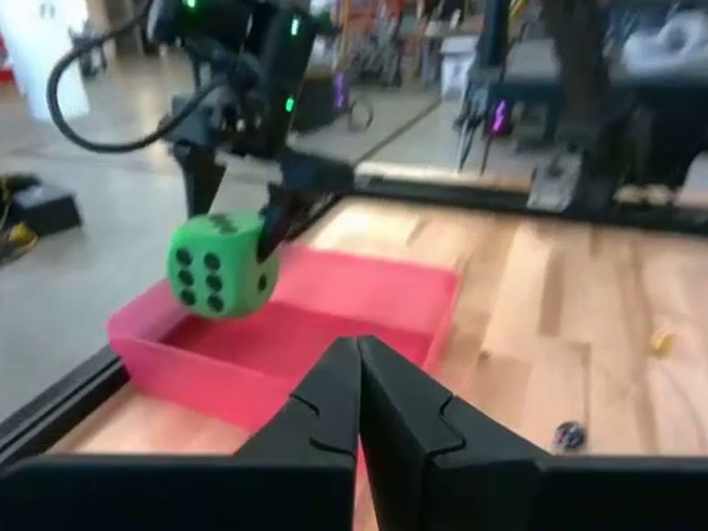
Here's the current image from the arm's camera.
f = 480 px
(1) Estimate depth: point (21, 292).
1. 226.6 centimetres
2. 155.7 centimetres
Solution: 1. 226.6 centimetres
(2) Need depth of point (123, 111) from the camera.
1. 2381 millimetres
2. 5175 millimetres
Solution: 2. 5175 millimetres
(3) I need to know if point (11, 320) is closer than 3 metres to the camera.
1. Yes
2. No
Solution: 1. Yes
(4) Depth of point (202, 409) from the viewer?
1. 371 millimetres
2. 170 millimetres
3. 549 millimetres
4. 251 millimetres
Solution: 1. 371 millimetres
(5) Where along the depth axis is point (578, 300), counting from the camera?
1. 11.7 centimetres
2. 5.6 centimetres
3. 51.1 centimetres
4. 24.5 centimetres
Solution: 3. 51.1 centimetres
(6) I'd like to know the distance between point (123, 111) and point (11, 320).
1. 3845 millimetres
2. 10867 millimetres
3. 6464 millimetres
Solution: 1. 3845 millimetres
